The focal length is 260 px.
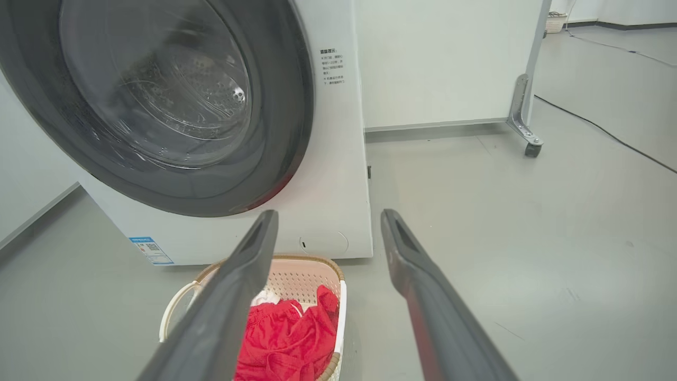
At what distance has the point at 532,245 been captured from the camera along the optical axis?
60.5cm

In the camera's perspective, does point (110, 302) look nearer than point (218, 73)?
No

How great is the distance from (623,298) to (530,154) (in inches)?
22.00

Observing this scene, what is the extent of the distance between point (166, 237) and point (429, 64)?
954mm

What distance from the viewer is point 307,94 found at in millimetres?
368

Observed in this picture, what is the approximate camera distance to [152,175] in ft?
1.593

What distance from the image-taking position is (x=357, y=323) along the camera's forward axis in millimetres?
531

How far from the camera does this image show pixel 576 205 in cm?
68.2

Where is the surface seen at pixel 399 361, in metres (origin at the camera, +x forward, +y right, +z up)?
(0.463, 0.110, -0.268)

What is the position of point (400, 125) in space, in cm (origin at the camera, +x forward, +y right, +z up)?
(103.5, 24.8, 34.3)

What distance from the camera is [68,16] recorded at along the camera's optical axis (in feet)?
1.100

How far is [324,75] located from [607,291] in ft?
2.177

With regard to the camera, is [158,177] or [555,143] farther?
[555,143]

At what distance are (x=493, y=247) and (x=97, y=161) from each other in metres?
0.846

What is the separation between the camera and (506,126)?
42.09 inches

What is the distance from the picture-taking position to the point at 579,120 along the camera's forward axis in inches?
41.25

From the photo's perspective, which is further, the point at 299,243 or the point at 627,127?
the point at 627,127

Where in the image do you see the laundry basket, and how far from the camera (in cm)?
(301, 275), 52.1 cm
